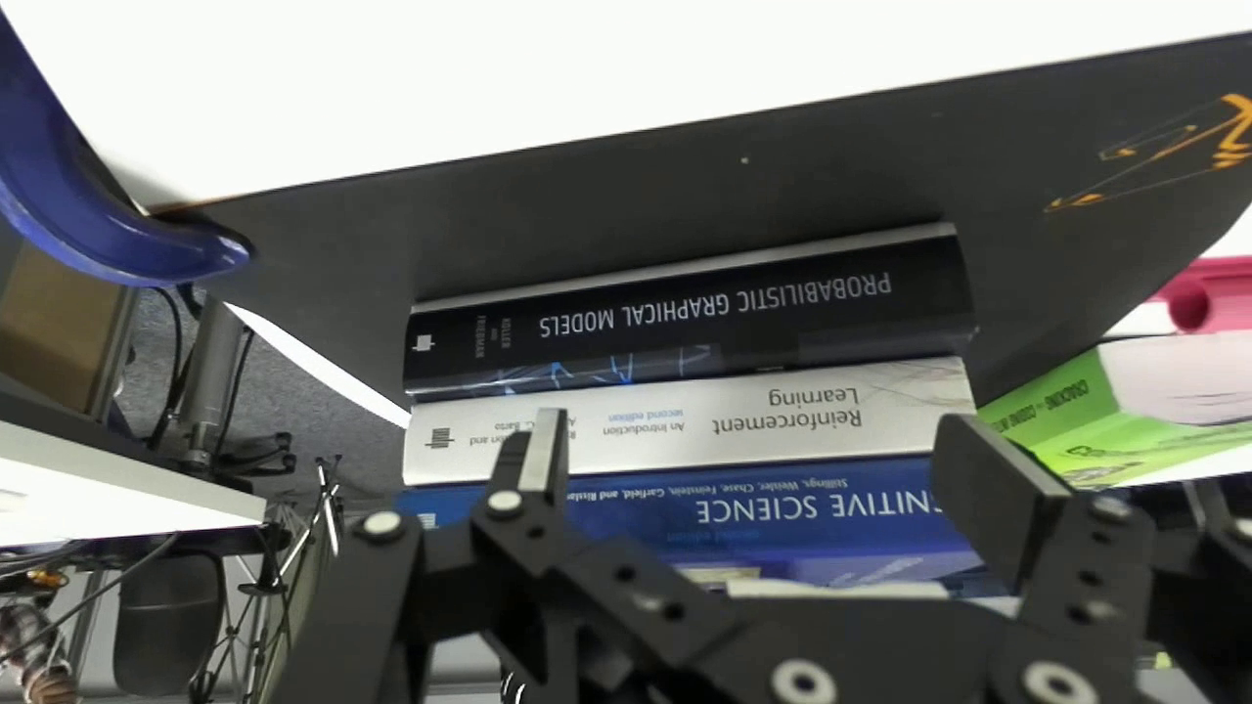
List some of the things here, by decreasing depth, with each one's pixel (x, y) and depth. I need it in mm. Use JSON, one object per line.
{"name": "black office chair", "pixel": [171, 609], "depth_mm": 2523}
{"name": "green book", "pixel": [1128, 411], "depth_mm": 378}
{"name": "pink plastic object", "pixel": [1211, 294], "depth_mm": 321}
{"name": "white book", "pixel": [896, 407], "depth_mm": 267}
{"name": "black book", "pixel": [904, 292], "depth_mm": 262}
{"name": "blue book", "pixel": [841, 522], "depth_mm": 260}
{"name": "blue plastic object", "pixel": [47, 196], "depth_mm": 211}

